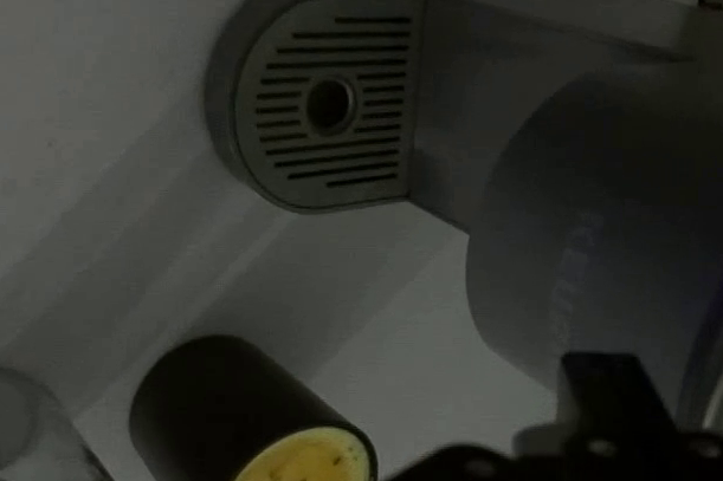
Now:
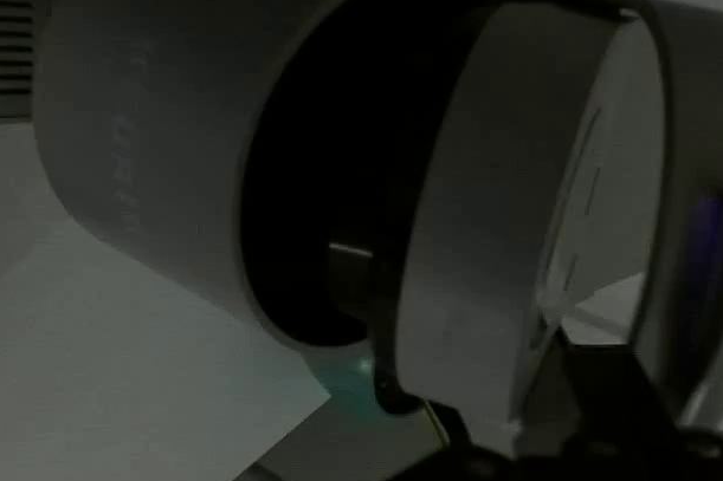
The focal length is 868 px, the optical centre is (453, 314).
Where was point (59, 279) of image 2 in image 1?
[401, 323]
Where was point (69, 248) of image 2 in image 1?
[410, 296]
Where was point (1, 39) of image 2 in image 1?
[377, 130]
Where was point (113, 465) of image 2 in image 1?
out of view
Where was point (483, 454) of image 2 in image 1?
on the gripper
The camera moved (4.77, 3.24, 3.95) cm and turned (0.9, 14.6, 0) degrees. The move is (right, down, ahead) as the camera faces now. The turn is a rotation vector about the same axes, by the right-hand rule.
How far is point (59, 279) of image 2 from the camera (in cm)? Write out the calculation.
Match in image 1: (401, 323)
Lens distortion: small
Without the rotation = (401, 323) rotated by (-0.9, -14.6, 0) degrees = (170, 338)
Parallax in x = 170 - 59 = 111 px
Pixels from centre = 170 - 453 = -283 px
Depth = (focal length * move right - pixels from centre * move ahead) / parallax = (868 * 4.77 - (-283) * 3.95) / 111 = (4140.36 - (-1117.85)) / 111 = 5258.21 / 111 = 47.4 cm
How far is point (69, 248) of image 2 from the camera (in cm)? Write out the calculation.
Match in image 1: (410, 296)
Lens distortion: small
Without the rotation = (410, 296) rotated by (-0.9, -14.6, 0) degrees = (180, 309)
Parallax in x = 180 - 69 = 111 px
Pixels from centre = 180 - 453 = -273 px
Depth = (focal length * move right - pixels from centre * move ahead) / parallax = (868 * 4.77 - (-273) * 3.95) / 111 = (4140.36 - (-1078.35)) / 111 = 5218.71 / 111 = 47.0 cm
